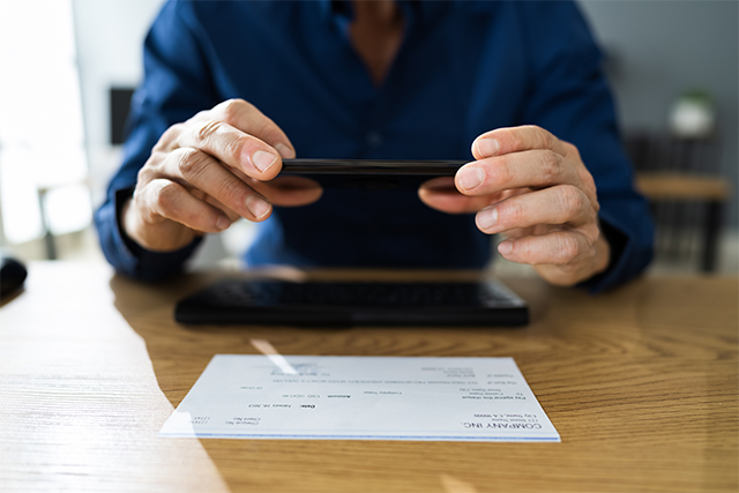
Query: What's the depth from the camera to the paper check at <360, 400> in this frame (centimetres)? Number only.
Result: 31
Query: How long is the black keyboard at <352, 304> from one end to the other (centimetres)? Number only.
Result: 27
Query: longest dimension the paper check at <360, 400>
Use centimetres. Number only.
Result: 20
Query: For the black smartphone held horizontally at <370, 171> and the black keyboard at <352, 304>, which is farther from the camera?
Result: black keyboard
